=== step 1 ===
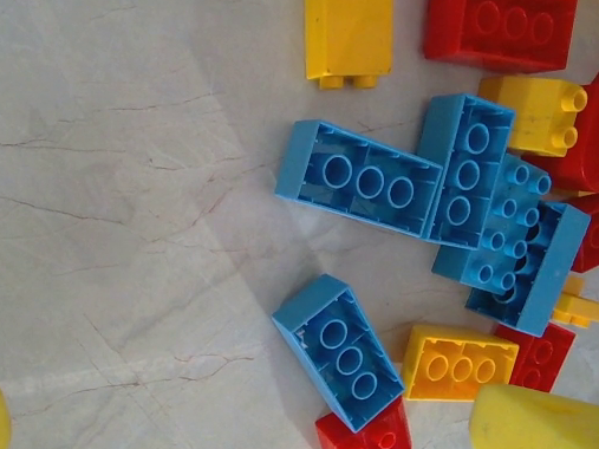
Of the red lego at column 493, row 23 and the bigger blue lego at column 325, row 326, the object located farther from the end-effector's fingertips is the red lego.
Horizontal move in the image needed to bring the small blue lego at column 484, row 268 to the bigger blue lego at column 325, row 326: left.
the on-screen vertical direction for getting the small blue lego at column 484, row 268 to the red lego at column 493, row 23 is up
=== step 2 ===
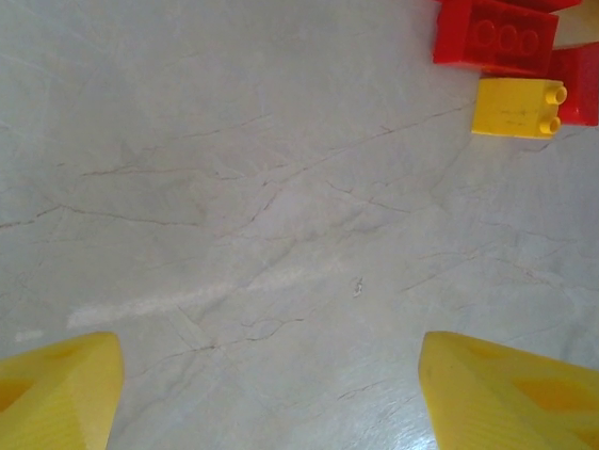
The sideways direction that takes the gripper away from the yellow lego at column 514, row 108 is left.
